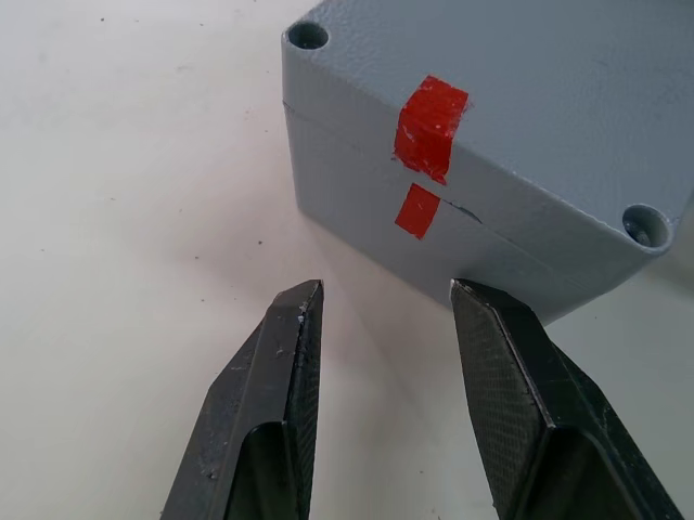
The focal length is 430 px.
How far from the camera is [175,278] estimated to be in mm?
120

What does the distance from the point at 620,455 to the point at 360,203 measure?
0.225ft

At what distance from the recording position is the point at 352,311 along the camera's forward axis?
119 mm

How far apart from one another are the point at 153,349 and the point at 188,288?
0.72 inches

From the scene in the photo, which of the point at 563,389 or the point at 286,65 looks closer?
the point at 563,389

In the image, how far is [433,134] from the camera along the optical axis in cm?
7.2

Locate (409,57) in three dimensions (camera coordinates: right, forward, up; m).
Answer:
(0.011, 0.078, 0.037)

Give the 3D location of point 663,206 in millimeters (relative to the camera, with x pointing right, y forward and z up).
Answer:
(51, 69, 8)

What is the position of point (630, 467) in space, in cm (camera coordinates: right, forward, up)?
(3.6, 5.4, -2.7)

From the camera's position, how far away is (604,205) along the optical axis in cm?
6.7

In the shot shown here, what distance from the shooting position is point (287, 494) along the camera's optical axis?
62mm

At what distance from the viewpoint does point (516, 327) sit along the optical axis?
75 millimetres

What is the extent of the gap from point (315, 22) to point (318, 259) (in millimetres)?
63

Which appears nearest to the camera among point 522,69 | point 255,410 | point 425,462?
point 255,410

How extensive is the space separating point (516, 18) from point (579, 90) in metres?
0.02

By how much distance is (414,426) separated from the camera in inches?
4.11

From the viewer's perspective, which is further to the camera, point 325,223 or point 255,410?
point 325,223

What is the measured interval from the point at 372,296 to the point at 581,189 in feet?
0.21

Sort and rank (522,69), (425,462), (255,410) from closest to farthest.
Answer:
(255,410)
(522,69)
(425,462)

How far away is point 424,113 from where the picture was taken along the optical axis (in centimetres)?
7.2

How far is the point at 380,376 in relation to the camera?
0.364 ft
